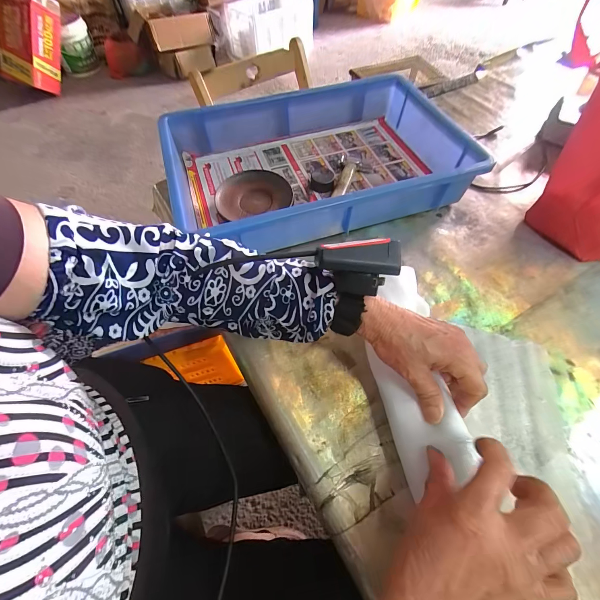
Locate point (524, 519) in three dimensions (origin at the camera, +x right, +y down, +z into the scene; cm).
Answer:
(14.2, 13.8, 18.9)

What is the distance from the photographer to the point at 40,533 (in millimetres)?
160

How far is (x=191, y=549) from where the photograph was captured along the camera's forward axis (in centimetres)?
35.2

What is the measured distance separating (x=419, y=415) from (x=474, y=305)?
17.9cm

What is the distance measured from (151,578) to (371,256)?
1.349ft

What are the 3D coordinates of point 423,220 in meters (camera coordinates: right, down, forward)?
(0.189, -0.121, 0.459)

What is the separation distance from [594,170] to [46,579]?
24.56 inches

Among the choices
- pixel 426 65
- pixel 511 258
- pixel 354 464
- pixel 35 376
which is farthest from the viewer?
pixel 426 65

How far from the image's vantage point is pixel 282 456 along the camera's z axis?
40.3 cm

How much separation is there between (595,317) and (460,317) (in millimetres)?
162

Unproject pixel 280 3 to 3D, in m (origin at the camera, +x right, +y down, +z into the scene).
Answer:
(-0.111, -1.687, 1.697)

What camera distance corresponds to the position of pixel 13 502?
0.491 feet

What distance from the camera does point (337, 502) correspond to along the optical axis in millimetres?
273

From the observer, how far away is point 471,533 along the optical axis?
0.186 meters

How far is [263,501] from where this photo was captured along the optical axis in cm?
73.5

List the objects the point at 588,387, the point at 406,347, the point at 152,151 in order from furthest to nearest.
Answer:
the point at 152,151 > the point at 588,387 > the point at 406,347

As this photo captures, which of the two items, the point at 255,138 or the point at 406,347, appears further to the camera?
the point at 255,138

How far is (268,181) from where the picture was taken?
464 millimetres

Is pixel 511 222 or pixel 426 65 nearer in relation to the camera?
pixel 511 222

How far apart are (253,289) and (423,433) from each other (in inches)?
7.84

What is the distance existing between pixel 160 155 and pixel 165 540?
5.361ft

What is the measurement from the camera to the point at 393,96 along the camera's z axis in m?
0.554

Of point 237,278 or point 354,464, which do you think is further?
point 354,464
